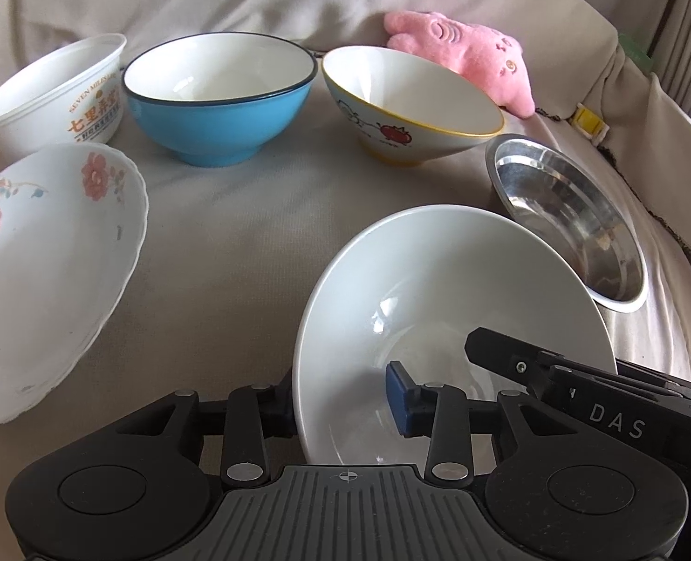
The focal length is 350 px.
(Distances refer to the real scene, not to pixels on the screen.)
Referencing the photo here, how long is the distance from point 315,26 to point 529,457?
508mm

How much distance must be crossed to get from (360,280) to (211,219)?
0.377ft

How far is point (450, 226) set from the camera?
0.158 m

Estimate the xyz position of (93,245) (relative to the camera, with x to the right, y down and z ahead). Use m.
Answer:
(-0.152, -0.022, 0.170)

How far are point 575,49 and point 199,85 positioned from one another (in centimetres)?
68.8

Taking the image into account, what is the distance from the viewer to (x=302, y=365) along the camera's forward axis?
0.108 metres

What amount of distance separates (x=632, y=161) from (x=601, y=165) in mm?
113

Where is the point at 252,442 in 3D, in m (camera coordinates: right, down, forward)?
(-0.021, 0.037, 0.072)

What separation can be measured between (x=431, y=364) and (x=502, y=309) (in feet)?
0.159

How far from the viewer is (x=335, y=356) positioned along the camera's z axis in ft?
0.445

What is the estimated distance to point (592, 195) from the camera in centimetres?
25.9

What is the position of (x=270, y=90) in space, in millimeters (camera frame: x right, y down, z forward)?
(-58, -148, 239)

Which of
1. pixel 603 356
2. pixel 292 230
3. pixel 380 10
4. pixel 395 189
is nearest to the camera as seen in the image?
pixel 603 356

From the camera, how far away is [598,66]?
0.486 m

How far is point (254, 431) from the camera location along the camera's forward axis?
0.250 ft

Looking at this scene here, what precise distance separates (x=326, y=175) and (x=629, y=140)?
65.4 cm

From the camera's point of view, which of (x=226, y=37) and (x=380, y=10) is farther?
(x=380, y=10)

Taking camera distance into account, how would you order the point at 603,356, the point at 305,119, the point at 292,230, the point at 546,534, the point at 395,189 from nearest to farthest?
the point at 546,534 → the point at 603,356 → the point at 292,230 → the point at 395,189 → the point at 305,119

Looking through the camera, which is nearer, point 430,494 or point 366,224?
point 430,494

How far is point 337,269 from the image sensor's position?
0.420 ft

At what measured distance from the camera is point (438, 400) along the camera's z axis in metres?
0.095

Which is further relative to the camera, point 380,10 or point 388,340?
point 380,10

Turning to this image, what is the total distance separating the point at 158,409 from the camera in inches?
3.16
